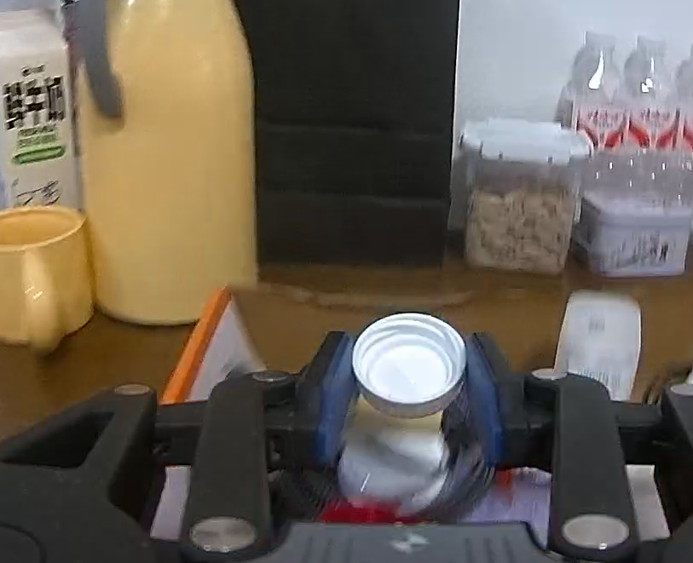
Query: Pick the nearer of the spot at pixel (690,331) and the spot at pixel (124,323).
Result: spot at pixel (690,331)
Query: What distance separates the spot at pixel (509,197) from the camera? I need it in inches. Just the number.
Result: 21.4
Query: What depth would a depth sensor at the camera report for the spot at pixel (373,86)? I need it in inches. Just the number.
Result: 20.8
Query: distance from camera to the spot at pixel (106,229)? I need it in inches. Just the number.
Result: 17.4
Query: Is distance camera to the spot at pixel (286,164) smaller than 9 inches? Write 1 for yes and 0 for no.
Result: 0
